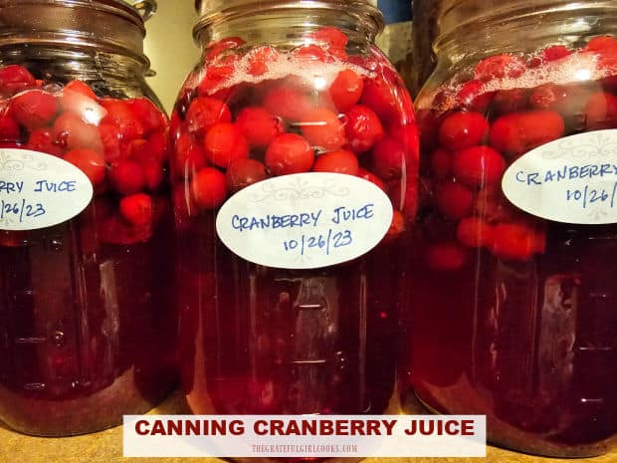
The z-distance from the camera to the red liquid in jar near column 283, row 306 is 295 millimeters.
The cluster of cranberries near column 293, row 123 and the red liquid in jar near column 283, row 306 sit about 68 millimeters from each other.
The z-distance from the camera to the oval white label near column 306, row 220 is 285 millimeters.
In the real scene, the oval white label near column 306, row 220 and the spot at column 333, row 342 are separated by 50 millimeters, point to point.
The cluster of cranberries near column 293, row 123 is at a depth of 285 millimeters.
